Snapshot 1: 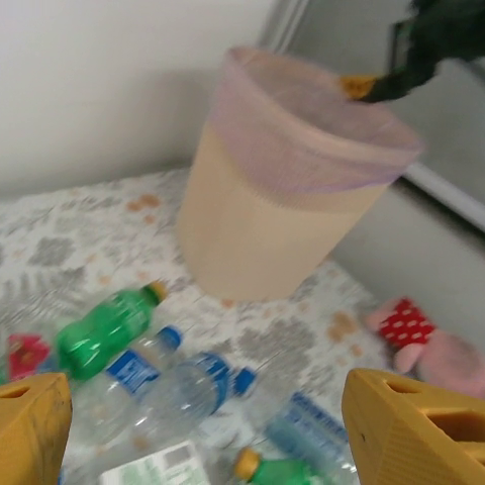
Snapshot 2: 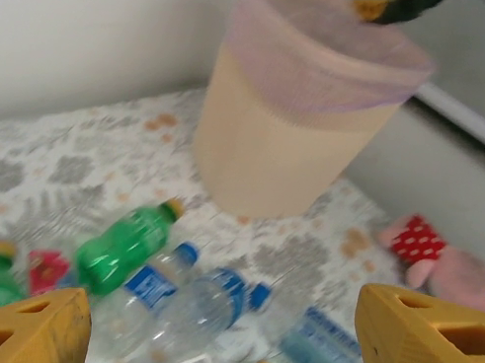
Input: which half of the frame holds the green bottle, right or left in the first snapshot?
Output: Left
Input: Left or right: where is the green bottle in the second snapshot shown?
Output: Left
